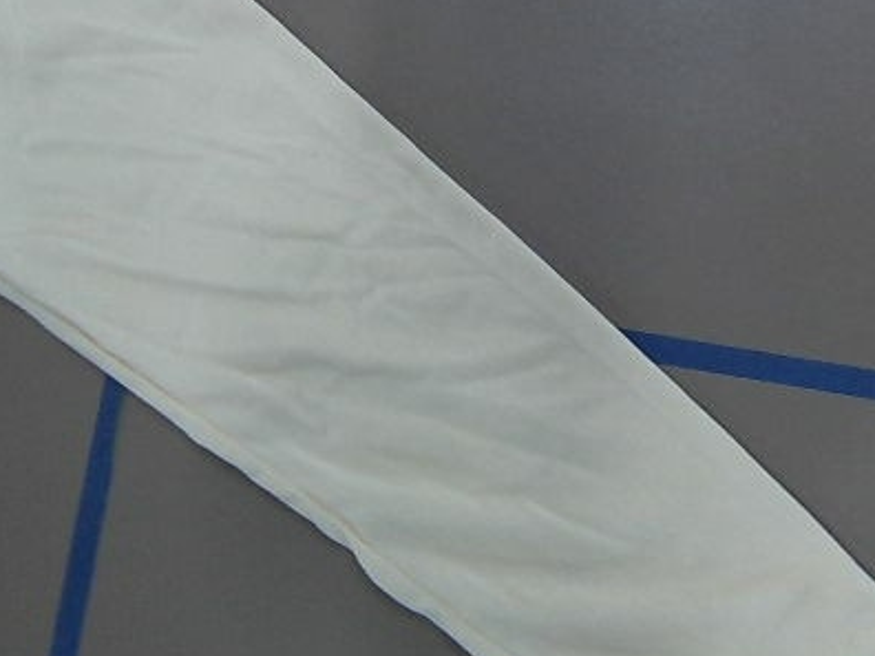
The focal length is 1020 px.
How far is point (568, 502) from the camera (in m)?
0.351
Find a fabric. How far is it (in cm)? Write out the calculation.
Pixel: (102, 131)
Edges: (171, 418), (411, 147)
Apparent span = √((411 − 171)² + (418 − 147)²) = 362 px
Real span ≈ 12.8 cm
Depth = focal length × real span ÷ apparent span = 1020 × 12.8 ÷ 362 = 36.1 cm
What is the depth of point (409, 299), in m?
0.360
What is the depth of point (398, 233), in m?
0.362
